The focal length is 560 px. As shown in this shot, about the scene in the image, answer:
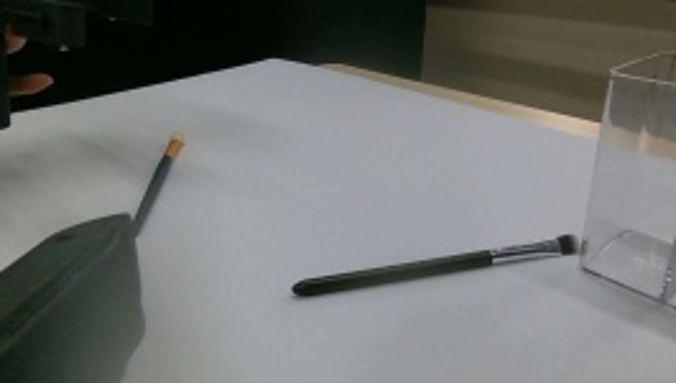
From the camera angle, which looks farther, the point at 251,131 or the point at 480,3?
the point at 480,3

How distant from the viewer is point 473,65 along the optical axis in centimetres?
179.2

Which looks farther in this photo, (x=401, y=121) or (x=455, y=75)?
(x=455, y=75)

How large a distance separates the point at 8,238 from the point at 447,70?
1.701m

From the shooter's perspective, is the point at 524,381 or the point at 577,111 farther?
the point at 577,111

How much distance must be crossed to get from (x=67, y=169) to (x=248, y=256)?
19.8 cm

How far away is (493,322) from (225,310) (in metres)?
0.121

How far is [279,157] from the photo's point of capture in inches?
16.84

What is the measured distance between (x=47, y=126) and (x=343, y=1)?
0.979m

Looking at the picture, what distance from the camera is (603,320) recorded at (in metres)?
0.236

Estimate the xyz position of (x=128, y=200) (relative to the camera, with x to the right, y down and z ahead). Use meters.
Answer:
(-0.137, 0.006, 0.368)

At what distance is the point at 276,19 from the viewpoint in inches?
49.76

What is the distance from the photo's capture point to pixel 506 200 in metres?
0.347

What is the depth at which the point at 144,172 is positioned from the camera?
408 mm

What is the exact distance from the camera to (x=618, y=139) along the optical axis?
9.37 inches

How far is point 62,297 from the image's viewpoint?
0.223ft

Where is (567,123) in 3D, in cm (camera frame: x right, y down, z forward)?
(22.3, -6.6, 52.9)

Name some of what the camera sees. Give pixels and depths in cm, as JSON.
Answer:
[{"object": "makeup brush", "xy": [432, 266], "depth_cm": 27.4}, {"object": "orange-ended brush", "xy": [154, 187], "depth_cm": 37.5}]
